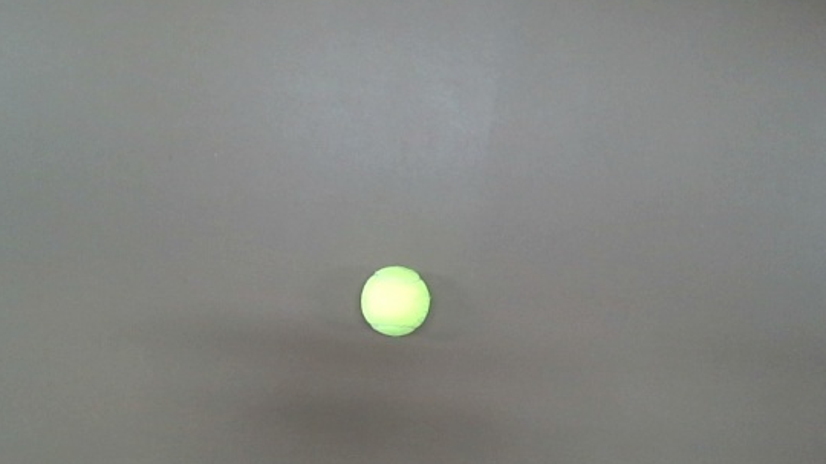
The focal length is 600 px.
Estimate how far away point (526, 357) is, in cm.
60.2
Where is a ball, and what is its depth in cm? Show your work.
Pixel: (396, 300)
Edge pixels: (360, 301), (430, 301)
Size in the image = 430 - 360 = 70 px
True size ~ 6.6 cm
Depth = focal length * true size / size in the image = 600 * 6.6 / 70 = 56.6 cm
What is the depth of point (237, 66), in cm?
58.1
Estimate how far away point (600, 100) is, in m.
0.58
